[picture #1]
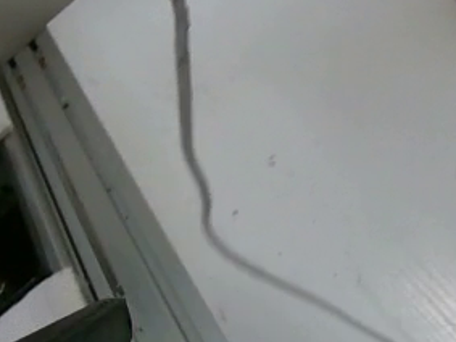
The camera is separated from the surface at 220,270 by 0.375 meters.
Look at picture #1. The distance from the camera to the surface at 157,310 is 0.385 meters.
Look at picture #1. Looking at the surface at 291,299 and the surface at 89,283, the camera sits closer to the surface at 291,299.
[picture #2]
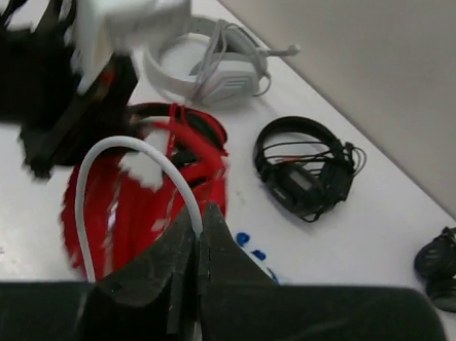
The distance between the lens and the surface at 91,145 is 0.280 meters.
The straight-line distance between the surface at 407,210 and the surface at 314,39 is 0.361 meters.
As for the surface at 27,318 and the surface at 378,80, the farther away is the surface at 378,80.
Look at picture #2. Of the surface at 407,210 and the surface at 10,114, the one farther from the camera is the surface at 407,210.
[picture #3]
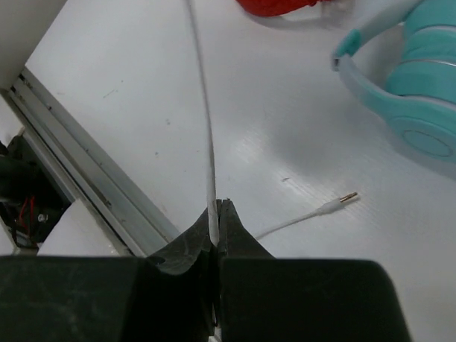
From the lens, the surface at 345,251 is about 0.233 meters away.
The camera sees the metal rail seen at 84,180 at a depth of 0.399 meters.
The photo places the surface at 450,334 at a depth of 0.192 meters.
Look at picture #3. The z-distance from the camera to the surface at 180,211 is 0.313 meters.
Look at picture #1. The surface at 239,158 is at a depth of 0.422 meters.
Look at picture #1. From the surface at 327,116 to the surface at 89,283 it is 0.193 meters.
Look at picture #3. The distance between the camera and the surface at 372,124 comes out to 0.247 meters.
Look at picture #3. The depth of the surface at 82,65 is 0.466 meters.
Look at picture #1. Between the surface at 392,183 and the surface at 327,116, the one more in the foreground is the surface at 392,183.
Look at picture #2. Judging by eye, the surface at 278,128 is 0.704 meters from the camera.
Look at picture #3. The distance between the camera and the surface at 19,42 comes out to 0.572 meters.
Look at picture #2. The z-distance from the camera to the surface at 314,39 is 0.752 meters.
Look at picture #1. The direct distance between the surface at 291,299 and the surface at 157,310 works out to 0.092 meters.
